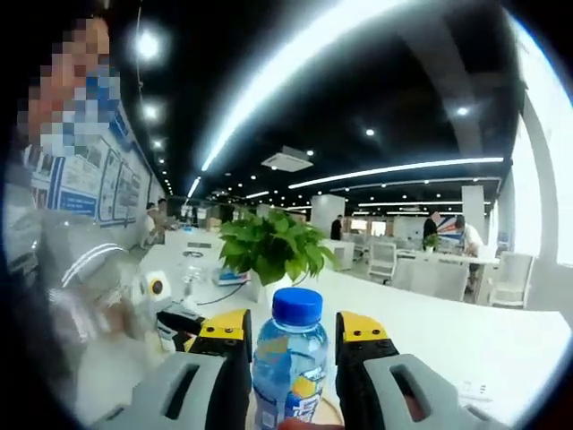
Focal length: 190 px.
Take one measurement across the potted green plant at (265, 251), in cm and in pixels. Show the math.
Real size: about 29.2 cm
Edge pixels: (232, 268), (313, 227)
Apparent size = sqrt((313 - 232)^2 + (268 - 227)^2) = 91 px
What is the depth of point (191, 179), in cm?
524.2
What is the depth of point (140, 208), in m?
4.034
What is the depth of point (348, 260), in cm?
434.3
